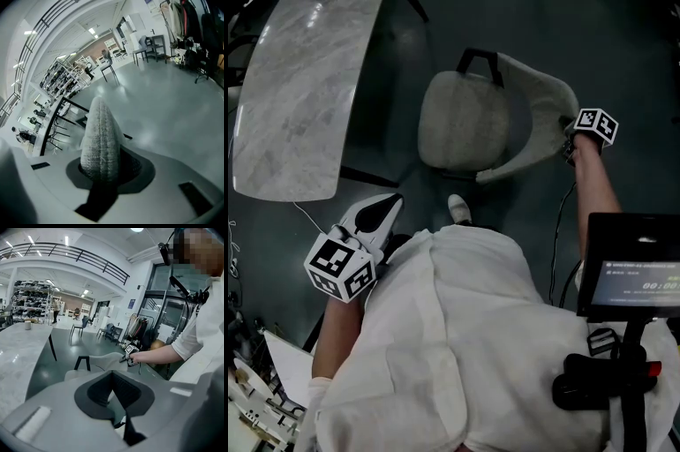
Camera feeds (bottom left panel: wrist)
The distance between the lens and the point at (142, 306) is 9.6 ft.
The distance between the lens and the point at (133, 292) is 9.8 ft.
The distance between the lens and the point at (151, 321) is 8.4 ft.
